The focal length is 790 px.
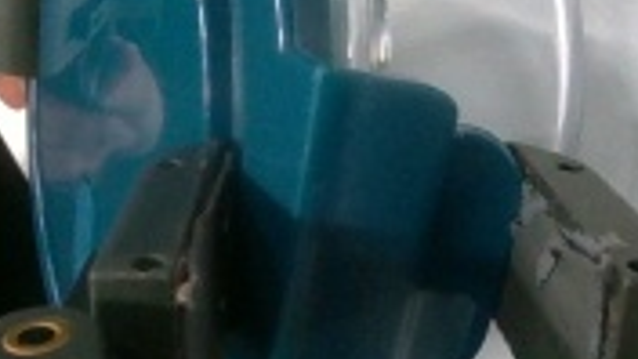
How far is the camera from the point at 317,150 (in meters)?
0.083

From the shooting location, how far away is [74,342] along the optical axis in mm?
65

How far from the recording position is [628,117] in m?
0.158

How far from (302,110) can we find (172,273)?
0.080 ft

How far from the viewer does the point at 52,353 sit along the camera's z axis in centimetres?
6.3

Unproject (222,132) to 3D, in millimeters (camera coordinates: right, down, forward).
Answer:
(-12, -6, 100)

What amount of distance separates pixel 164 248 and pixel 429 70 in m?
0.145

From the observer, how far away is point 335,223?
85 mm

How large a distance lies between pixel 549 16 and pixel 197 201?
0.125 m

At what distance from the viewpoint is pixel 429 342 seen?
0.099 m

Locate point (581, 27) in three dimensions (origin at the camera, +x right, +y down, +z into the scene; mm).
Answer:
(57, -33, 174)

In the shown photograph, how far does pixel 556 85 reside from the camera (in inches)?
6.82

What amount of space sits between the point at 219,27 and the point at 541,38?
0.101 metres

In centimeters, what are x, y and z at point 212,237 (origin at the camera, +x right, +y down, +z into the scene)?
(-1.1, 0.6, 8.2)

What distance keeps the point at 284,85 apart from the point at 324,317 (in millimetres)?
26

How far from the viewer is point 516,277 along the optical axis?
0.307ft

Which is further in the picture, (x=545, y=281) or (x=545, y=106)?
(x=545, y=106)

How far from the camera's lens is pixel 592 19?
17.2 centimetres
